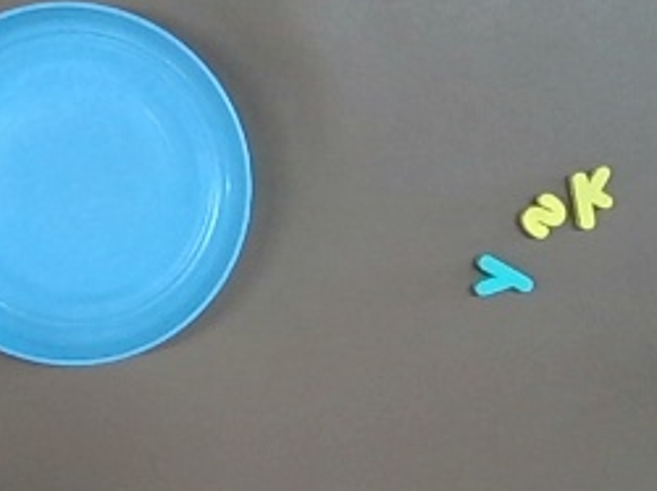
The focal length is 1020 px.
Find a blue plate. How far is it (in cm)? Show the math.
Pixel: (69, 177)
Edges: (69, 3), (69, 363)
Size in the image = 363 - 3 = 360 px
Physical size ≈ 19.7 cm
Depth = focal length × physical size / size in the image = 1020 × 19.7 / 360 = 55.8 cm
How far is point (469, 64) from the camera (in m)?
0.571
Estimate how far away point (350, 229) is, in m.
0.584
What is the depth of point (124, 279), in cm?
58.0
